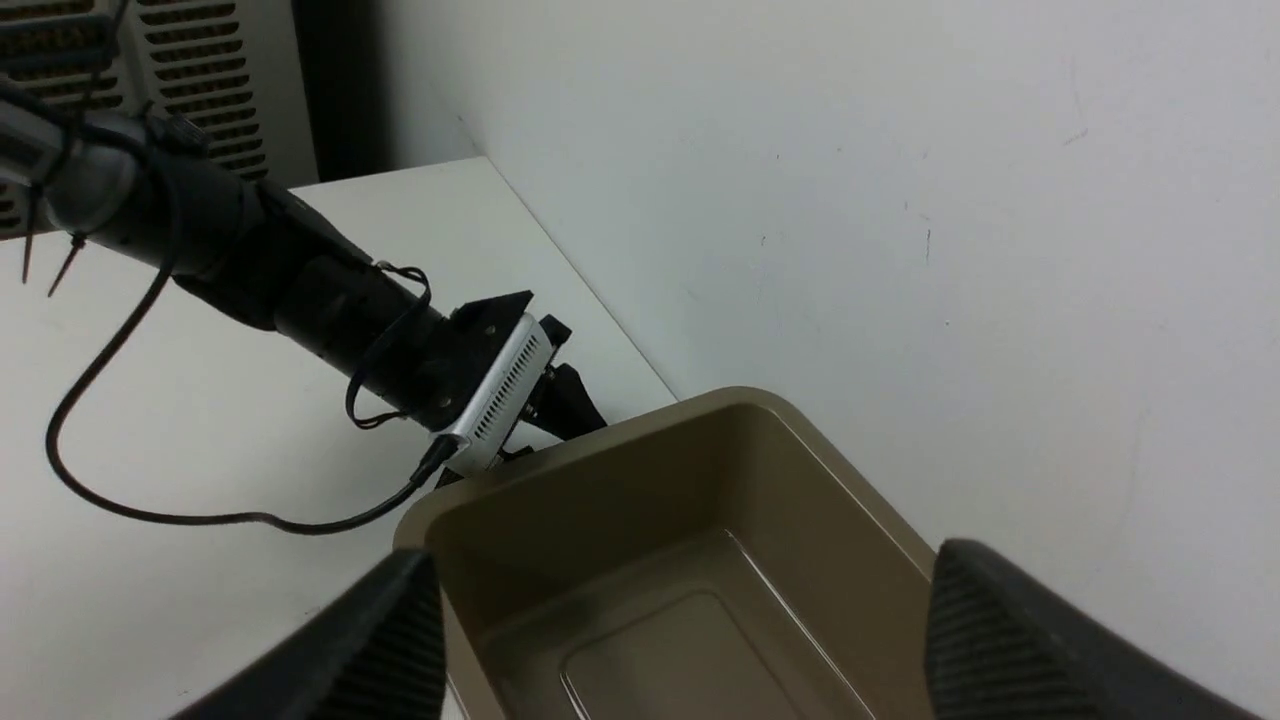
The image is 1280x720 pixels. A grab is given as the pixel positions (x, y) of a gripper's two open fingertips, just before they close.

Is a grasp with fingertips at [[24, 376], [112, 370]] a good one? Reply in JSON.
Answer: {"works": false, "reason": "slips"}

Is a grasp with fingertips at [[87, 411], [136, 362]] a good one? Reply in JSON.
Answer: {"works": true}

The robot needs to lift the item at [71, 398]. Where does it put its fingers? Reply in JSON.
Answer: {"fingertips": [[38, 403], [129, 396]]}

